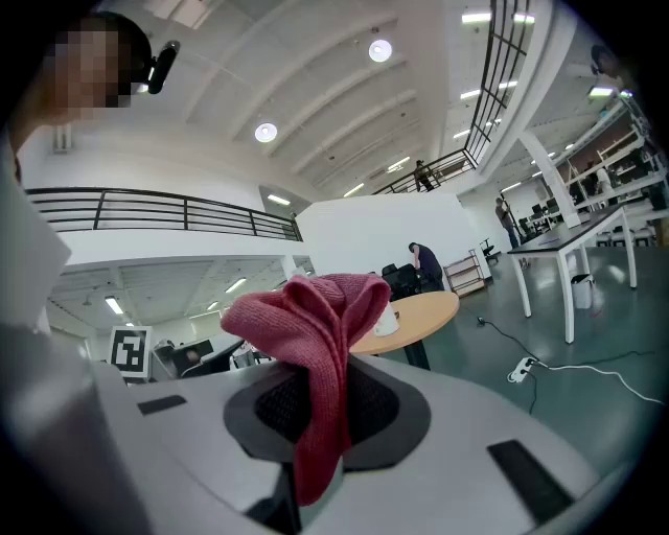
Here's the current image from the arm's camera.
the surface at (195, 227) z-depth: 2.3 meters
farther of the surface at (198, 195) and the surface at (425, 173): the surface at (425, 173)
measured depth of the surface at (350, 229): 3.8 meters
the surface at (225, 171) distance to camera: 3.2 meters
